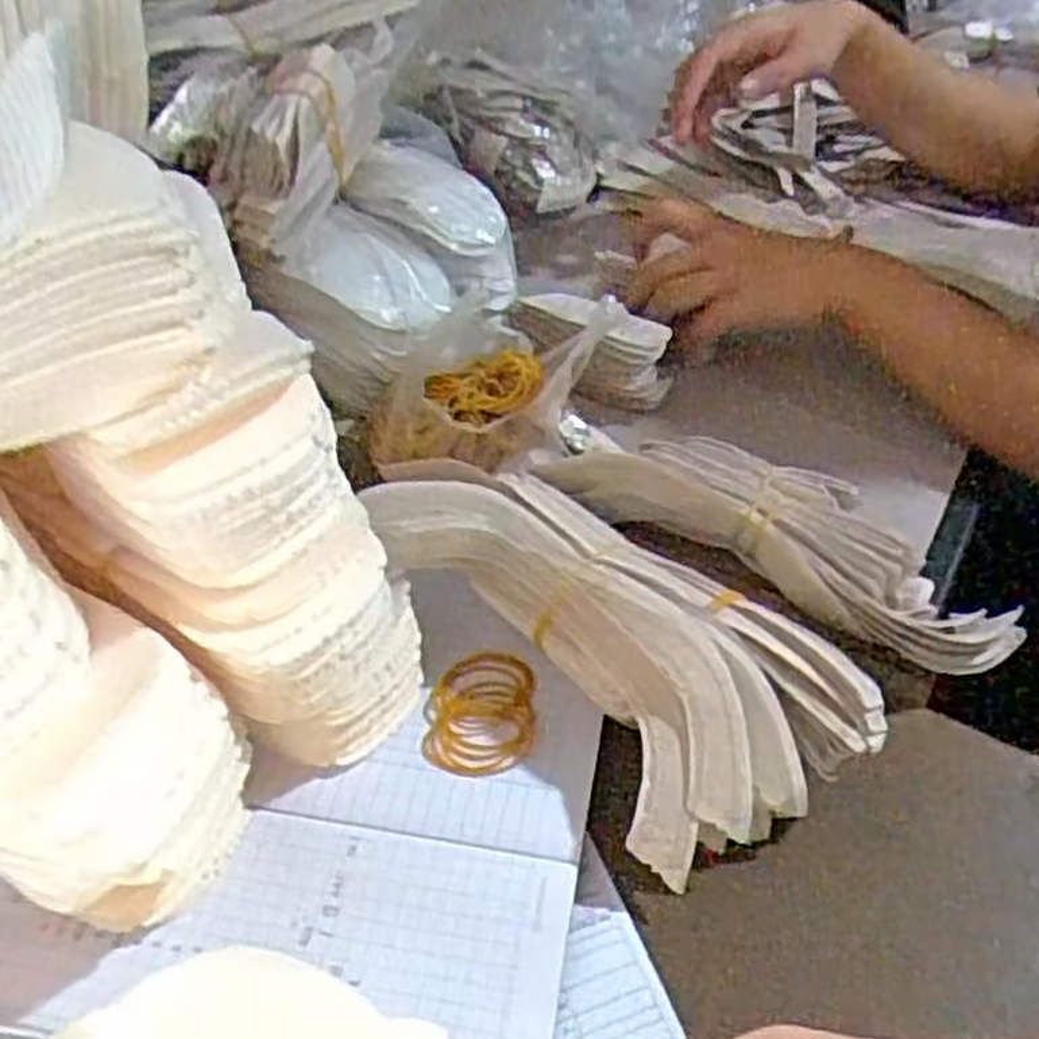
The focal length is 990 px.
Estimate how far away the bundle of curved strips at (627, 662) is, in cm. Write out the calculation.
Edge pixels: (361, 492), (688, 882)
True span ≈ 22.8 cm
Apparent span = sqrt((688 - 361)^2 + (882 - 492)^2) = 509 px
Depth = focal length * true span / apparent span = 990 * 22.8 / 509 = 44.3 cm
